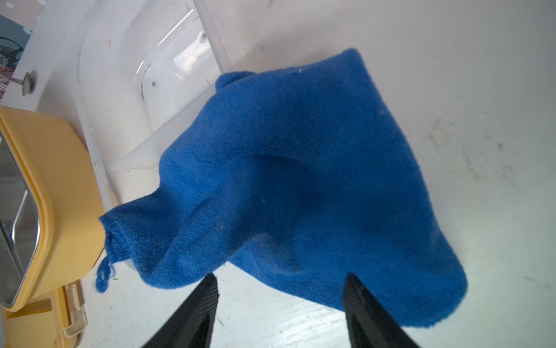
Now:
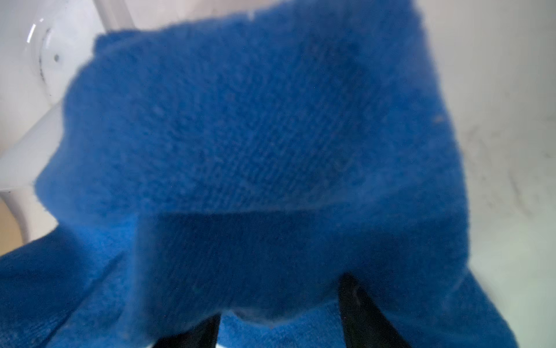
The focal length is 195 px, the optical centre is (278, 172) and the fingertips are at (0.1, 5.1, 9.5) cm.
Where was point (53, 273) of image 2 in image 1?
[160, 214]
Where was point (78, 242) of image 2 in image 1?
[172, 198]
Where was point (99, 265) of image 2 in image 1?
[188, 210]
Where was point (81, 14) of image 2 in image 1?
[173, 54]
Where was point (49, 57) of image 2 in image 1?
[149, 83]
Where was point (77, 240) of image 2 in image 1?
[172, 196]
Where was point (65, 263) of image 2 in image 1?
[165, 209]
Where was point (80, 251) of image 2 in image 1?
[174, 203]
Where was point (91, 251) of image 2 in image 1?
[182, 203]
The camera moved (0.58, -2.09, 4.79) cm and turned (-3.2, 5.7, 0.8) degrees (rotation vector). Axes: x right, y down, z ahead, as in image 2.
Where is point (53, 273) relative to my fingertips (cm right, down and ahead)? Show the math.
Same point in image 1: (160, 214)
Lens distortion: small
With the camera's turn undone = (160, 214) rotated by (3.2, -5.7, -0.8) degrees = (134, 207)
Parallax in x = 134 - 53 = 81 px
Pixels from centre = 134 - 278 = -144 px
Depth = (focal length × move right - pixels from centre × move ahead) / parallax = (195 × 0.58 - (-144) × 4.79) / 81 = (113.1 - (-689.76)) / 81 = 802.86 / 81 = 9.9 cm
Right of the camera ≈ -11.5 cm
Down from the camera ≈ 4.8 cm
From the fingertips = (right, down, depth) - fingertips = (-11.5, 4.8, 9.9) - (0.1, 5.1, 9.5) = (-11.6, -0.3, 0.4) cm
If I closed now, would that point be between the fingertips? no
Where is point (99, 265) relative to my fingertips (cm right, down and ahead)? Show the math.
Same point in image 1: (188, 210)
Lens distortion: small
With the camera's turn undone = (188, 210) rotated by (3.2, -5.7, -0.8) degrees = (165, 202)
Parallax in x = 165 - 99 = 66 px
Pixels from centre = 165 - 278 = -113 px
Depth = (focal length × move right - pixels from centre × move ahead) / parallax = (195 × 0.58 - (-113) × 4.79) / 66 = (113.1 - (-541.27)) / 66 = 654.37 / 66 = 9.9 cm
Right of the camera ≈ -9.1 cm
Down from the camera ≈ 4.5 cm
From the fingertips = (right, down, depth) - fingertips = (-9.1, 4.5, 9.9) - (0.1, 5.1, 9.5) = (-9.2, -0.6, 0.4) cm
If I closed now, would that point be between the fingertips? no
